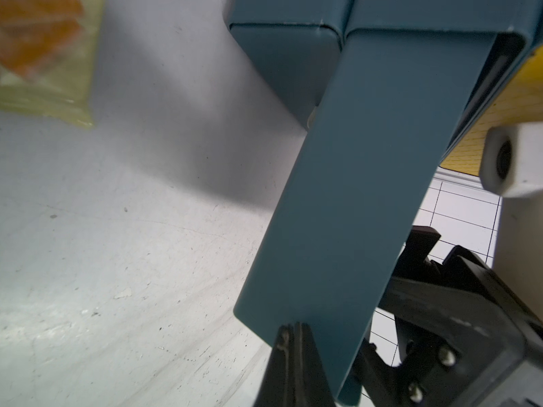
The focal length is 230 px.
Prompt: Is the point at column 350, row 188 in excess of 22 centimeters from the lens? Yes or no?
Response: No.

Prompt: Is the point at column 529, row 81 in excess of 4.9 centimeters from the lens? Yes or no?
Response: Yes.

Prompt: Is the point at column 38, row 332 in excess of 6.9 centimeters from the lens? Yes or no?
Response: Yes.

Prompt: Is the point at column 179, row 134 in excess of 6 centimeters from the lens? Yes or no?
Response: Yes.

